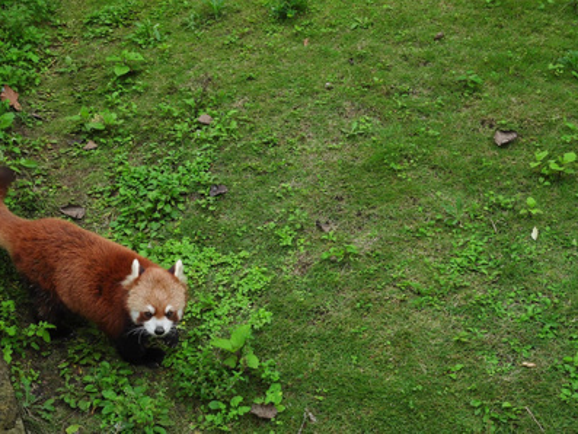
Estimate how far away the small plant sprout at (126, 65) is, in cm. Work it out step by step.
Endpoints: (110, 70), (142, 55)
Real span ~ 33.2 cm
Span in the image = sqrt((142 - 110)**2 + (70 - 55)**2) = 35 px
Focal length ~ 670 px
Depth = focal length * real span / span in the image = 670 * 33.2 / 35 = 635.5 cm
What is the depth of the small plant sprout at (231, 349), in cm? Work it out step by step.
Endpoints: (210, 340), (257, 366)
Real span ~ 31.0 cm
Span in the image = sqrt((257 - 210)**2 + (366 - 340)**2) = 54 px
Depth = focal length * real span / span in the image = 670 * 31.0 / 54 = 384.6 cm
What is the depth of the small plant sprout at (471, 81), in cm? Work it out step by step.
Endpoints: (456, 81), (483, 81)
Real span ~ 24.0 cm
Span in the image = 483 - 456 = 27 px
Depth = focal length * real span / span in the image = 670 * 24.0 / 27 = 595.6 cm
